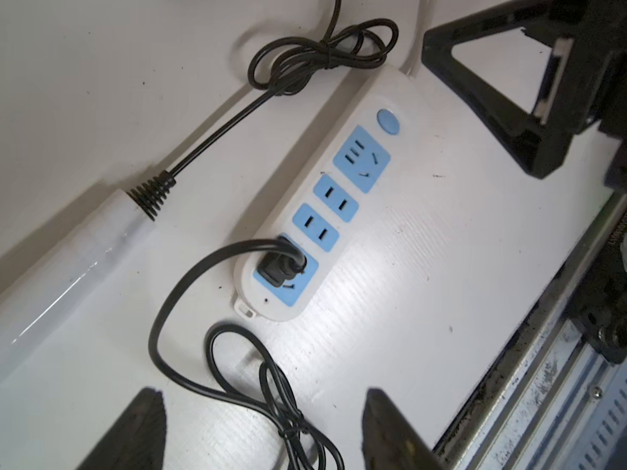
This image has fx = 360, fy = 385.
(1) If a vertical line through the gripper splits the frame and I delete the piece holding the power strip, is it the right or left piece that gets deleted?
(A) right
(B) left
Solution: (A)
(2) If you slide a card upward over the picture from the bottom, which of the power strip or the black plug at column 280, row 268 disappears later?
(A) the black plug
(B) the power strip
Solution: (B)
